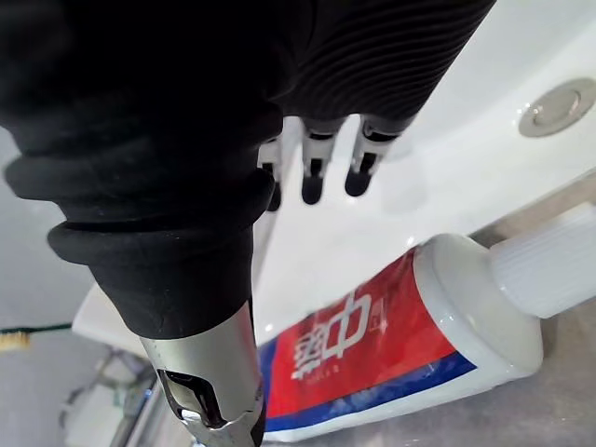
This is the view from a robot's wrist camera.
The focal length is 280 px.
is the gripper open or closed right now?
it looks open
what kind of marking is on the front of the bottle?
it has large white chinese-style characters printed on its label.
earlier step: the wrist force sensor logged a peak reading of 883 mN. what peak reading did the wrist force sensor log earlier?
the wrist force sensor logged a peak of 883 mN.
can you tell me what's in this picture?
a black and silver robotic hand is reaching over a white bottle with a red and blue label, lying beside what looks like a white sink basin with a round metal fitting.
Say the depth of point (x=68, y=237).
about 56 mm
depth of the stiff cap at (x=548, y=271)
about 103 mm
